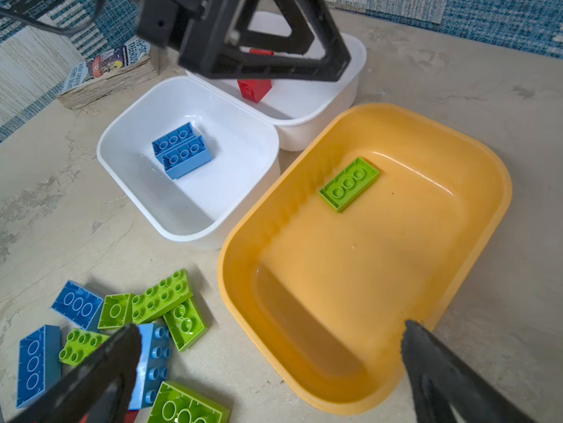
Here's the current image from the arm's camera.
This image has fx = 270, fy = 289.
Q1. Does the green brick at (343, 189) fit in 2cm of space side to side? Write 1 for yes and 0 for no.
A1. 0

Q2. Along its longest axis, how long is the green brick at (343, 189) in centimetres? No need to be exact.
A2. 6

Q3. what is distance of the blue brick at (40, 346) to the camera
I need it in centimetres. No need to be exact.
A3. 29

Q4. Find the distance between the blue brick at (40, 346) and the white tub at (194, 208). I need it in centimetres. No need to be exact.
A4. 21

Q5. How much length does the yellow-orange plastic tub at (327, 278) have in centimetres? No need to be exact.
A5. 24

